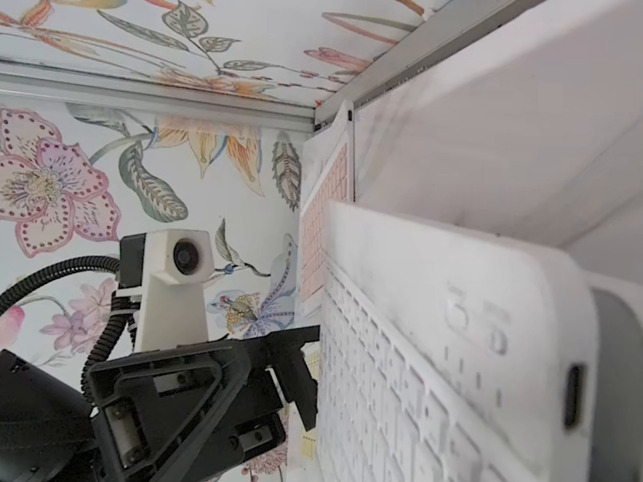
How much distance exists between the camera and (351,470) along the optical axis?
0.19 metres

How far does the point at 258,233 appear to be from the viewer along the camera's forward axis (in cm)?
78.1

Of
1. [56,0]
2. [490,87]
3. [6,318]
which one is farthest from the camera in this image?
[6,318]

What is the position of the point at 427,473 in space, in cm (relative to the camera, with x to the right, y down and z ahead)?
(2.2, 4.4, 10.3)

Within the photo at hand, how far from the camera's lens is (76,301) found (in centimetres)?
75.9

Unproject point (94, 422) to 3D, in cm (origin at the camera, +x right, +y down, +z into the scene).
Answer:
(-9.7, 7.7, 26.3)

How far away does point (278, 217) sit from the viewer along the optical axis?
0.78 metres

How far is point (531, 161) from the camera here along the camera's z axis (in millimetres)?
170

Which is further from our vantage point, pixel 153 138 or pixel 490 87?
pixel 153 138

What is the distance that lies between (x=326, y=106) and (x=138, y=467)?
1.597 feet

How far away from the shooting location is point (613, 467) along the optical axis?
0.07 m

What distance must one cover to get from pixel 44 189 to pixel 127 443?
0.55 metres

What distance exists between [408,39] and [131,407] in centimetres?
26.9

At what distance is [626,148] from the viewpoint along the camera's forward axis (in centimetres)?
12.3

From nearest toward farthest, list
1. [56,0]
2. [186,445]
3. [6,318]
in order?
[186,445], [56,0], [6,318]

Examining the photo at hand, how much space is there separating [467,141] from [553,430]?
0.18 m

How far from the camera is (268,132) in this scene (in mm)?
771

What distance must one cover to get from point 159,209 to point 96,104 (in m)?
0.13

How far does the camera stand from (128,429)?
0.26m

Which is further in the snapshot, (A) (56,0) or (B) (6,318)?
(B) (6,318)

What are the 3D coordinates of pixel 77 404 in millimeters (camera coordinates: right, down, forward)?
(-138, 92, 351)

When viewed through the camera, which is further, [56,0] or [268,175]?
[268,175]

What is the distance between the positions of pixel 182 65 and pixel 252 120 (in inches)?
5.96
